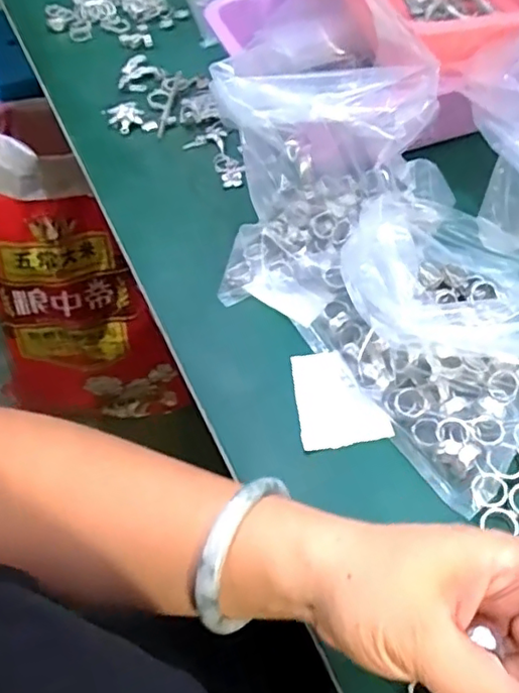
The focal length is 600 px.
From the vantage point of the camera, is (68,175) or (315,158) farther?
(68,175)

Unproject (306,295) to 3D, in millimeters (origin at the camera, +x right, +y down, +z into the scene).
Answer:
(37, -37, 435)

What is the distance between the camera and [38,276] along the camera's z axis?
0.995 meters

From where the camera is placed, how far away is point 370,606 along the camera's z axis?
0.721ft

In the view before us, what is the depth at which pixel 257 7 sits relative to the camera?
57.4 cm

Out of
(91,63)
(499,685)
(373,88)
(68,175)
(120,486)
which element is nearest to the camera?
(499,685)

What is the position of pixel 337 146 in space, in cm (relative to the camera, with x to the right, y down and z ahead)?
(6.2, -15.6, 46.3)

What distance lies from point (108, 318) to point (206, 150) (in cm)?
56.4

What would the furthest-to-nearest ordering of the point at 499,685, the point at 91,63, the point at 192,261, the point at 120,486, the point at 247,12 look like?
the point at 91,63 → the point at 247,12 → the point at 192,261 → the point at 120,486 → the point at 499,685

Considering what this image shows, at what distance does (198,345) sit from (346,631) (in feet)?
0.794

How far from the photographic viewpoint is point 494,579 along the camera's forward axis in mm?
219

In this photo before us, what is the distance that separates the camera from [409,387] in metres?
0.364

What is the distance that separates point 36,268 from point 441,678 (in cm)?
90.3

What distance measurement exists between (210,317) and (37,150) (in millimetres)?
604

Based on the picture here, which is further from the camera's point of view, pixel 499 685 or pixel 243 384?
pixel 243 384

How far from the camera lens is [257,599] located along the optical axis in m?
0.260

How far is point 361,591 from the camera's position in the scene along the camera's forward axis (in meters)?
0.225

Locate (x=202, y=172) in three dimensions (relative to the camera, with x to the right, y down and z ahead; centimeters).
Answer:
(-4.6, -15.1, 54.2)

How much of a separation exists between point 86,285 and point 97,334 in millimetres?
94

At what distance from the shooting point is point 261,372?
39.9 cm

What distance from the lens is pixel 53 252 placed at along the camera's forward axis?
98.2 centimetres

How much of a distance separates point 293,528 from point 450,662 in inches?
3.27
